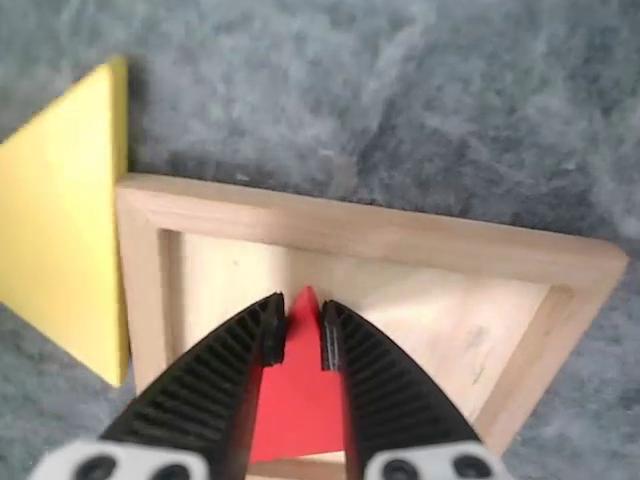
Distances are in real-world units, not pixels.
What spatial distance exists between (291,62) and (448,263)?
0.197 ft

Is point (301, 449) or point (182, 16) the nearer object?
point (182, 16)

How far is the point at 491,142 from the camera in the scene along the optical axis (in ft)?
0.34

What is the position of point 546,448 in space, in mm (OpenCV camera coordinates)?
(80, 77, 168)

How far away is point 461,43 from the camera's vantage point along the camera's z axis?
0.304 feet

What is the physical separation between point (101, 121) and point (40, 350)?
86 mm

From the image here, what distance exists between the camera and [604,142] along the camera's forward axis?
0.10 meters

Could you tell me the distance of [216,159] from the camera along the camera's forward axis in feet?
0.35

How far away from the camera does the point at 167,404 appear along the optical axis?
0.09 m

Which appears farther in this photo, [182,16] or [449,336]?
[449,336]

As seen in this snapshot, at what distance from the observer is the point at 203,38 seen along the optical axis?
0.09 m

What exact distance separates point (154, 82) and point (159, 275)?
0.160 feet

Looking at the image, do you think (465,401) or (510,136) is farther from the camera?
(465,401)

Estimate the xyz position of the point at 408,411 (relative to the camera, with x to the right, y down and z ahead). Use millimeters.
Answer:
(15, 33, 87)

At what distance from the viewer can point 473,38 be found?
9.2 centimetres

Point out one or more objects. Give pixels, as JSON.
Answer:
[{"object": "red triangle", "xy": [295, 401]}]

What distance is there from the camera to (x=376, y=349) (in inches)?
4.14
